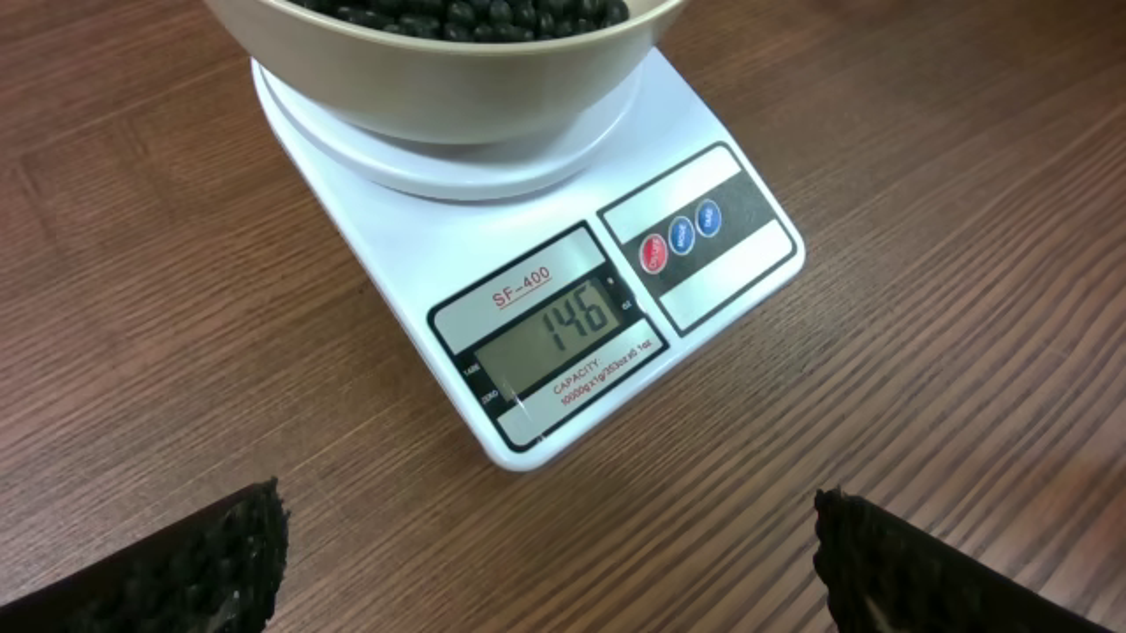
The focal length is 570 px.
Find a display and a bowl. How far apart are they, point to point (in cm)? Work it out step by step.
Display: pixel (560, 327), depth ≈ 19.8 cm
Bowl: pixel (428, 90), depth ≈ 13.7 cm
Difference in the image plane ≈ 6.6 cm
Depth difference = 19.8 - 13.7 = 6.1 cm
Straight-line distance = √(difference in the image plane² + depth difference²) = √(6.6² + 6.1²) = 9.0 cm
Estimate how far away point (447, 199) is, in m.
0.196
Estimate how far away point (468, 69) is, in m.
0.129
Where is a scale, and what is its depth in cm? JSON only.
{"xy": [569, 248], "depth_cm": 20.5}
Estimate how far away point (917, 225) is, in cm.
27.2
